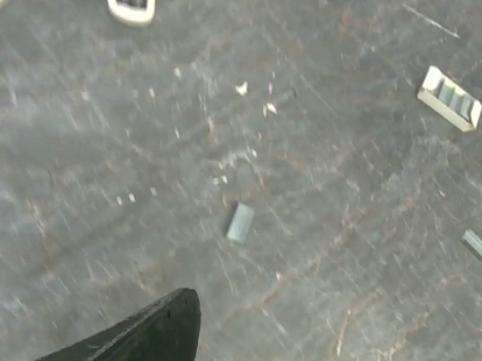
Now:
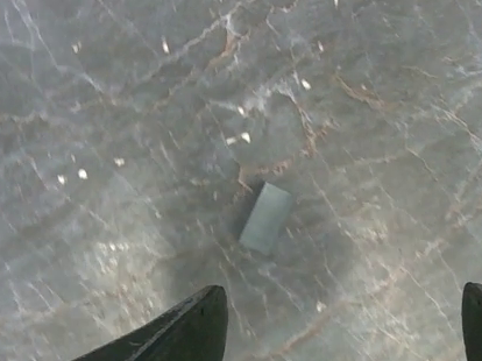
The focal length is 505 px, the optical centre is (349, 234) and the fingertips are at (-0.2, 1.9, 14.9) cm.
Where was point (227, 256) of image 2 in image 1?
[219, 245]
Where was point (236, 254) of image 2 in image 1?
[225, 244]
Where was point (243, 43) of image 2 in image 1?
[218, 132]
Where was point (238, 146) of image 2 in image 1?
[220, 184]
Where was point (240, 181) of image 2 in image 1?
[223, 202]
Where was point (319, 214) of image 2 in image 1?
[271, 221]
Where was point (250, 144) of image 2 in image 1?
[227, 183]
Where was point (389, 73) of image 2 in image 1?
[298, 148]
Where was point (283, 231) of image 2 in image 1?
[251, 230]
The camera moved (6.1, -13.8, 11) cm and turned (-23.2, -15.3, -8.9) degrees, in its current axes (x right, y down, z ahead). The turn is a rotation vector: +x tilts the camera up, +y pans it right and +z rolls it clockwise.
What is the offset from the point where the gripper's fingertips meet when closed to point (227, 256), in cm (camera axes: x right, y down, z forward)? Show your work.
In image 1: (219, 245)
Lens distortion: small
With the camera's turn undone = (219, 245) rotated by (23.2, 15.3, 8.9) degrees = (370, 22)
Parallax in y = 22 − 256 = -234 px
Pixels from centre = 22 − 234 = -212 px
Depth = (focal length × move down − pixels from centre × move ahead) / parallax = (505 × (-13.8) − (-212) × 11) / (-234) = (-6969 − (-2332)) / (-234) = -4637 / (-234) = 19.8 cm
Right of the camera = (x − centre x) × depth / focal length = (227 − 349) × 19.8 / 505 = -4.8 cm
Down from the camera = (y − centre y) × depth / focal length = (256 − 234) × 19.8 / 505 = 0.9 cm
From the fingertips = (right, down, depth) − fingertips = (-4.8, 0.9, 19.8) − (-0.2, 1.9, 14.9) = (-4.6, -1.0, 4.9) cm
Between the fingers? no
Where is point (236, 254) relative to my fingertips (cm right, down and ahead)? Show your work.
In image 1: (225, 244)
Lens distortion: small
With the camera's turn undone = (225, 244) rotated by (23.2, 15.3, 8.9) degrees = (376, 22)
Parallax in y = 22 − 254 = -232 px
Pixels from centre = 22 − 234 = -212 px
Depth = (focal length × move down − pixels from centre × move ahead) / parallax = (505 × (-13.8) − (-212) × 11) / (-232) = (-6969 − (-2332)) / (-232) = -4637 / (-232) = 20.0 cm
Right of the camera = (x − centre x) × depth / focal length = (236 − 349) × 20.0 / 505 = -4.5 cm
Down from the camera = (y − centre y) × depth / focal length = (254 − 234) × 20.0 / 505 = 0.8 cm
From the fingertips = (right, down, depth) − fingertips = (-4.5, 0.8, 20.0) − (-0.2, 1.9, 14.9) = (-4.3, -1.1, 5.1) cm
Between the fingers? no
